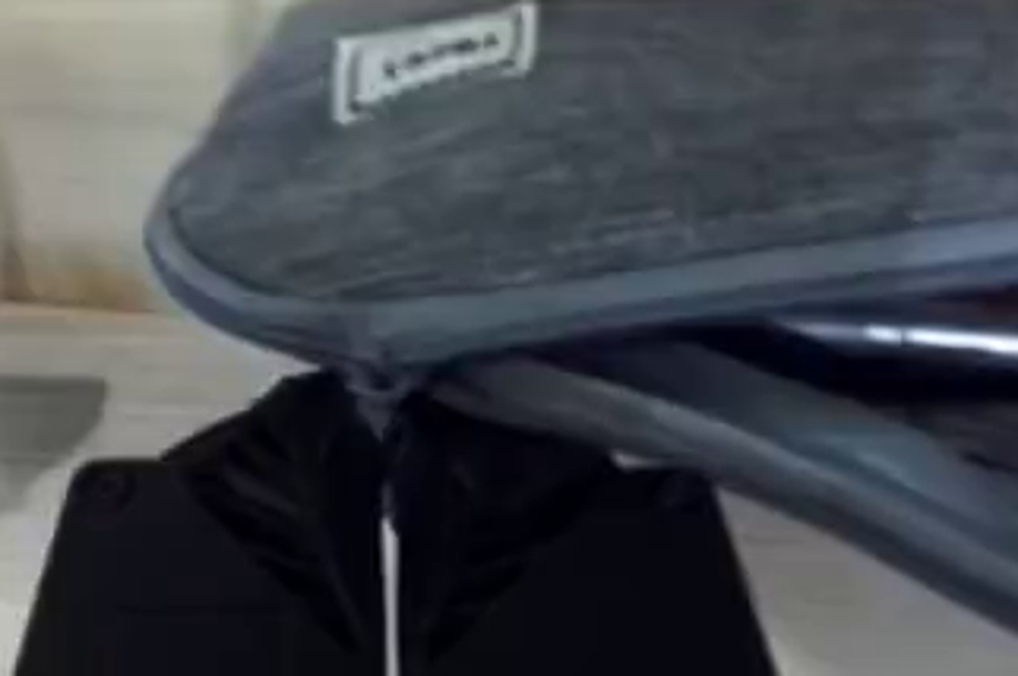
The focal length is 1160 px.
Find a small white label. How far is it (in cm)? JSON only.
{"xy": [403, 61], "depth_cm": 20.6}
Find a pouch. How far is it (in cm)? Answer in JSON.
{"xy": [520, 187], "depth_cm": 17.2}
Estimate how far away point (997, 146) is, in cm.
15.0
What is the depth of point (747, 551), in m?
0.28
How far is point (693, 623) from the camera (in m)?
0.12
